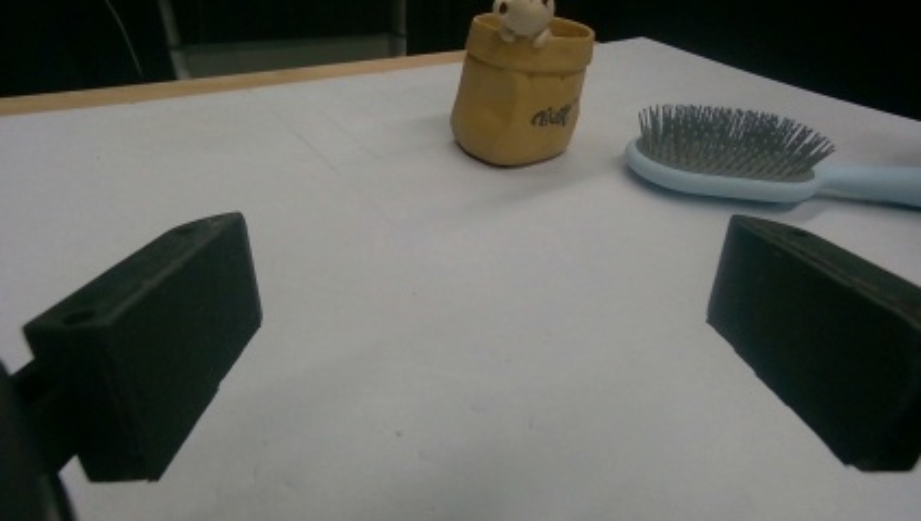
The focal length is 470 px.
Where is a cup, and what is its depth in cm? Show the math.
Location: (522, 92)
Edge pixels: (462, 70), (581, 95)
Span in the image = √((581 - 462)² + (95 - 70)²) = 122 px
Actual span ≈ 7.5 cm
Distance from the camera = focal length × actual span / span in the image = 470 × 7.5 / 122 = 28.9 cm
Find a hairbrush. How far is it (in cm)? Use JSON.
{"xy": [724, 163], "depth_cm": 28.1}
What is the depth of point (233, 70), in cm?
151.8
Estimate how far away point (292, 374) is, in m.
0.160
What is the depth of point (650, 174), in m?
0.289
